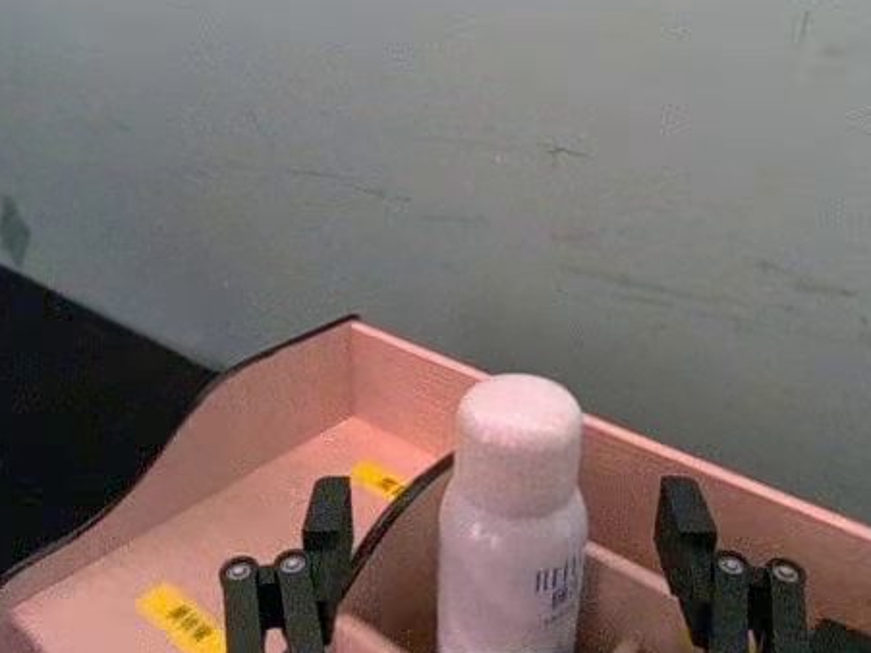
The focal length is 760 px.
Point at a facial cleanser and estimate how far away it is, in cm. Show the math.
Position in the image: (510, 539)
Endpoints: (439, 516), (586, 516)
Size in the image = 586 - 439 = 147 px
Physical size: about 4.3 cm
Depth = focal length * physical size / size in the image = 760 * 4.3 / 147 = 22.2 cm
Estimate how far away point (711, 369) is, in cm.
36.3
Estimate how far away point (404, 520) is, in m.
0.267
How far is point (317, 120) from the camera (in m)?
0.467
